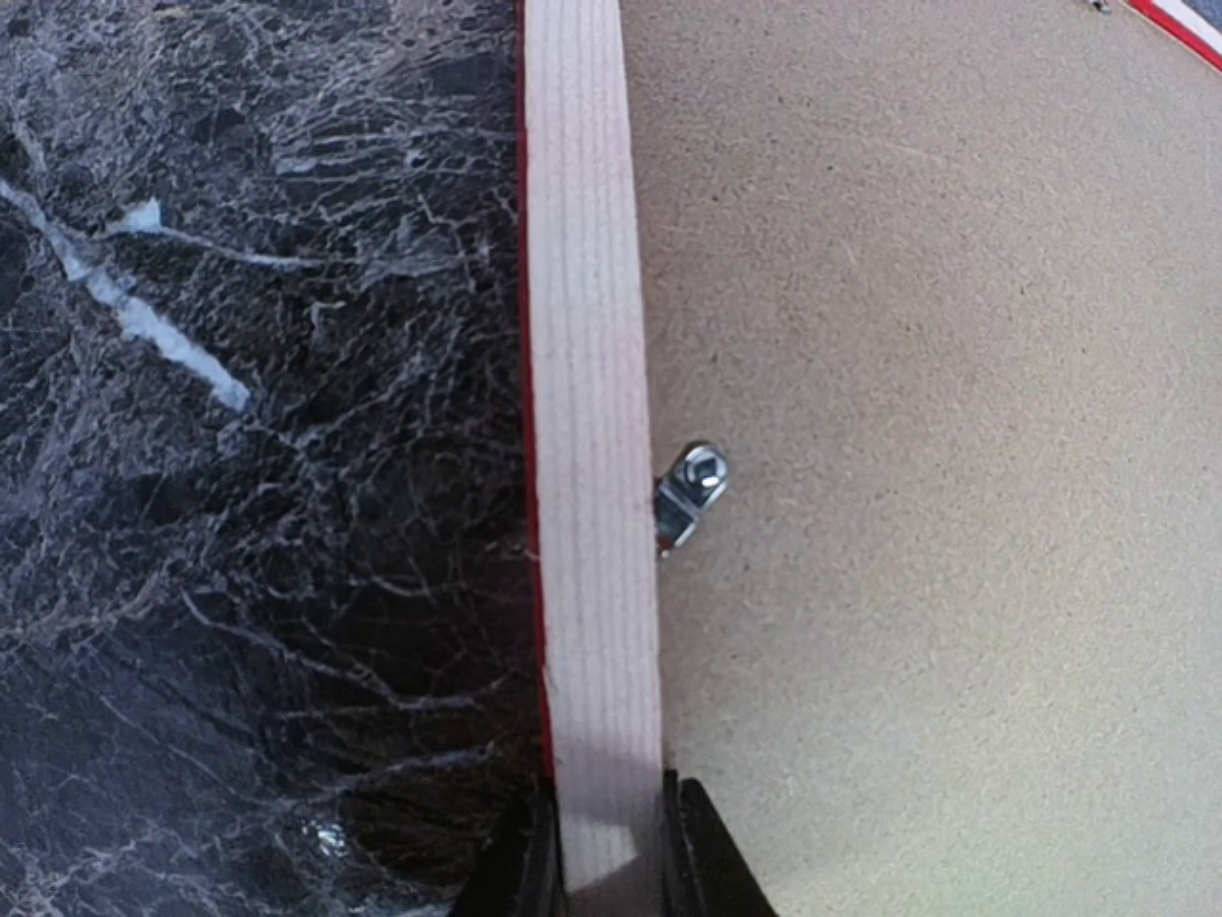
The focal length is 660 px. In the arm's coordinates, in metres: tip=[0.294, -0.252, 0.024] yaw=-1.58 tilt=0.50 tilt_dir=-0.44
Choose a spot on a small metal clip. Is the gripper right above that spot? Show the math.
Small metal clip: at (690, 488)
Spot straight below the gripper: (601, 792)
Error right in the picture ~ 0.014 m
Error up in the picture ~ 0.050 m
Picture right, in the arm's axes = (cos(yaw), sin(yaw)) = (cos(-1.58), sin(-1.58)) = (-0.009, -1.000)
Picture up, in the arm's axes = (-sin(yaw), cos(yaw)) = (1.000, -0.009)
Move = error right * picture right + error up * picture up = 0.014 * (-0.009, -1.000) + 0.050 * (1.000, -0.009) = (0.050, -0.014) m
New position = tip + move = (0.294, -0.252) + (0.050, -0.014) = (0.344, -0.266) m
Distance to move = sqrt(0.050**2 + (-0.014)**2) = 0.052 m
Lined up (within 0.02 m)? 0.052 >= 0.02, so no
